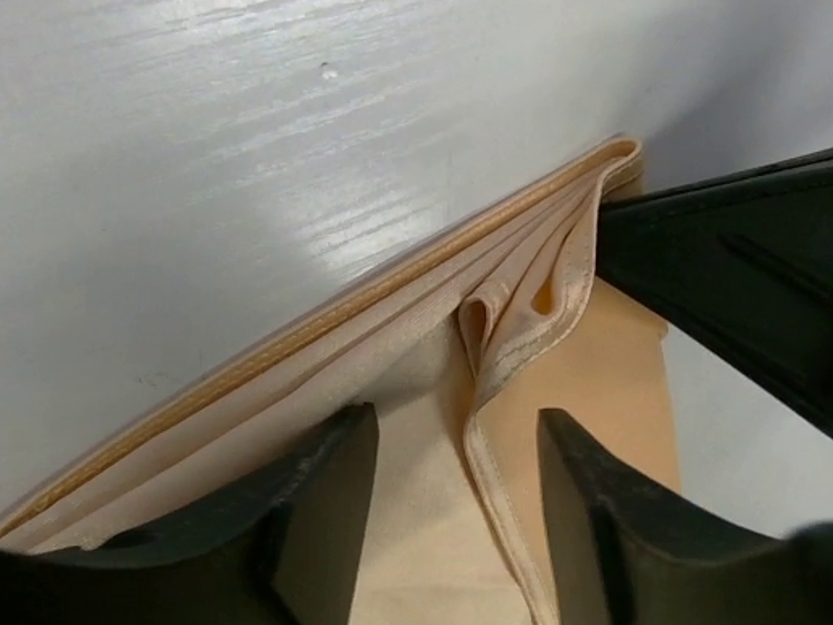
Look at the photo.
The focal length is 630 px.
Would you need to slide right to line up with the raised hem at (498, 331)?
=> Yes.
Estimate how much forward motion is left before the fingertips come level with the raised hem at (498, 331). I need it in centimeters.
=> Around 1.8 centimeters to go.
